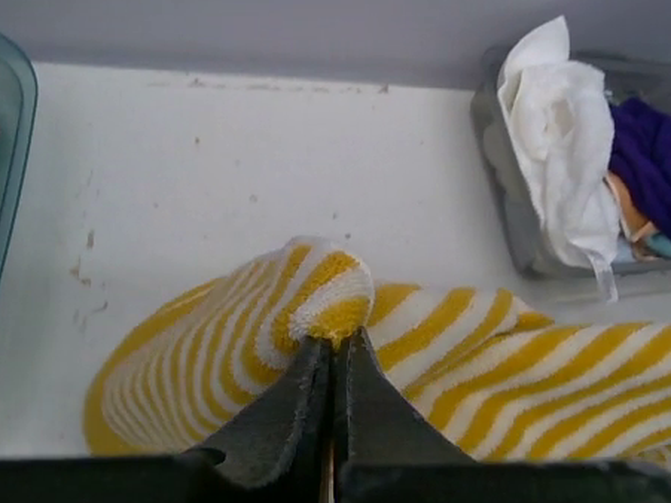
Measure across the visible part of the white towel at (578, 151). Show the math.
Physical size ≈ 10.4 cm
Edges: (520, 169), (612, 142)
Apparent size = √((612 − 520)² + (169 − 142)²) = 96 px
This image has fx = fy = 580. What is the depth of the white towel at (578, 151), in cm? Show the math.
Distance from the camera = focal length × physical size ÷ apparent size = 580 × 10.4 ÷ 96 = 62.8 cm
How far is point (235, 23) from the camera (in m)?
0.61
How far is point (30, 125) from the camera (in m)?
0.47
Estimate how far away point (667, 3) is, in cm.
74.5
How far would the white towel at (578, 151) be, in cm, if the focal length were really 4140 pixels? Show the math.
Distance from the camera = focal length × physical size ÷ apparent size = 4140 × 10.4 ÷ 96 = 448.5 cm
